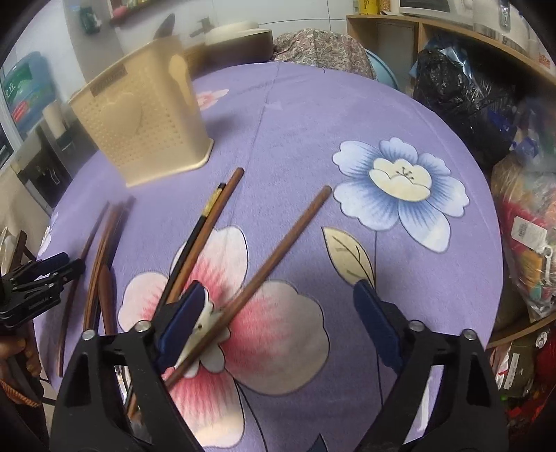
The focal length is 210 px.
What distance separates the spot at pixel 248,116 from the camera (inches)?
11.3 inches
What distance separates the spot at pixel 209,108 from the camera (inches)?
13.5 inches
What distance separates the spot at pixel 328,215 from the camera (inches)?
6.4 inches
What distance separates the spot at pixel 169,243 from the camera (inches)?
6.7 inches
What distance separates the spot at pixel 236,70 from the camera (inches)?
17.8 inches
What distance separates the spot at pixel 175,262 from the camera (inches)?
6.2 inches
